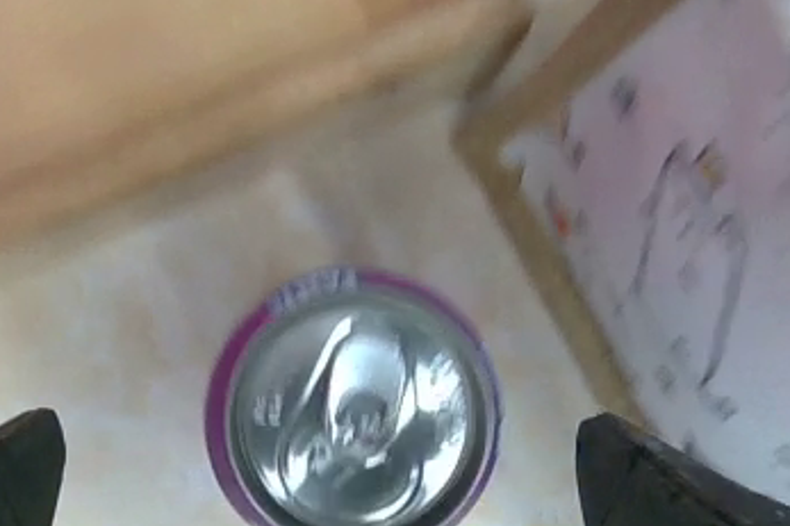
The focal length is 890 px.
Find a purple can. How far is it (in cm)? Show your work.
Pixel: (356, 390)
Edges: (249, 523), (459, 313)
Span in pixels = sqrt((459 - 249)**2 + (523 - 313)**2) = 297 px
Actual span ~ 6.0 cm
Depth = focal length * actual span / span in pixels = 890 * 6.0 / 297 = 18.0 cm
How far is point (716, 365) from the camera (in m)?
0.206
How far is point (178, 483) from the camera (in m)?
0.290
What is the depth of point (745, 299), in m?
0.179
